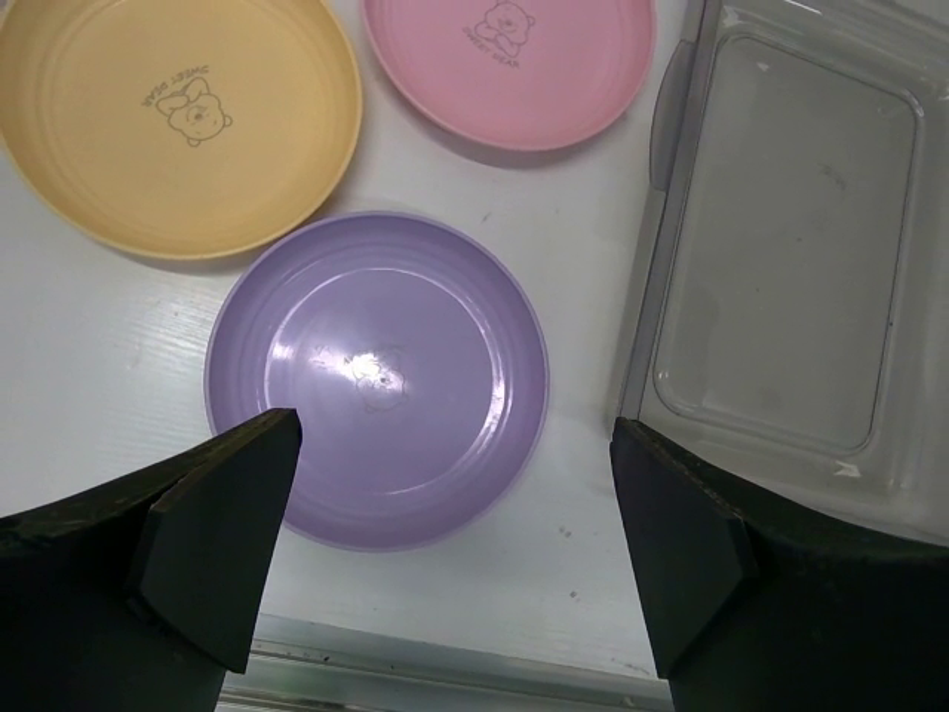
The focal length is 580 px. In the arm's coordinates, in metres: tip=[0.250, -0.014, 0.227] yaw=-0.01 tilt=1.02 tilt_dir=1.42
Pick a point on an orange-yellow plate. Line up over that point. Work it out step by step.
Orange-yellow plate: pixel (186, 129)
Spot straight below the gripper: (391, 429)
Offset right in the image ≈ -0.129 m
Offset up in the image ≈ 0.179 m
Image right, in the arm's axes = (cos(yaw), sin(yaw)) = (cos(-0.01), sin(-0.01)) = (1.000, -0.010)
Image up, in the arm's axes = (-sin(yaw), cos(yaw)) = (0.010, 1.000)
Move = offset right * image right + offset up * image up = -0.129 * (1.000, -0.010) + 0.179 * (0.010, 1.000) = (-0.127, 0.180) m
Goal = tip + move = (0.250, -0.014) + (-0.127, 0.180) = (0.123, 0.166) m
Length of the move = sqrt((-0.127)^2 + 0.180^2) = 0.220 m
Lined up already (within 0.02 m)? 0.220 >= 0.02, so no
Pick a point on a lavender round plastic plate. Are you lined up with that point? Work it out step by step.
Lavender round plastic plate: pixel (380, 325)
Spot straight below the gripper: (391, 429)
Offset right in the image ≈ -0.009 m
Offset up in the image ≈ 0.064 m
Image right, in the arm's axes = (cos(yaw), sin(yaw)) = (cos(-0.01), sin(-0.01)) = (1.000, -0.010)
Image up, in the arm's axes = (-sin(yaw), cos(yaw)) = (0.010, 1.000)
Move = offset right * image right + offset up * image up = -0.009 * (1.000, -0.010) + 0.064 * (0.010, 1.000) = (-0.008, 0.064) m
Goal = tip + move = (0.250, -0.014) + (-0.008, 0.064) = (0.242, 0.050) m
Length of the move = sqrt((-0.008)^2 + 0.064^2) = 0.064 m
Lined up (within 0.02 m)? 0.064 >= 0.02, so no
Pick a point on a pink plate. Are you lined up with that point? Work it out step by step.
Pink plate: pixel (522, 74)
Spot straight below the gripper: (391, 429)
Offset right in the image ≈ 0.083 m
Offset up in the image ≈ 0.241 m
Image right, in the arm's axes = (cos(yaw), sin(yaw)) = (cos(-0.01), sin(-0.01)) = (1.000, -0.010)
Image up, in the arm's axes = (-sin(yaw), cos(yaw)) = (0.010, 1.000)
Move = offset right * image right + offset up * image up = 0.083 * (1.000, -0.010) + 0.241 * (0.010, 1.000) = (0.085, 0.240) m
Goal = tip + move = (0.250, -0.014) + (0.085, 0.240) = (0.335, 0.226) m
Length of the move = sqrt(0.085^2 + 0.240^2) = 0.255 m
Lined up (within 0.02 m)? 0.255 >= 0.02, so no
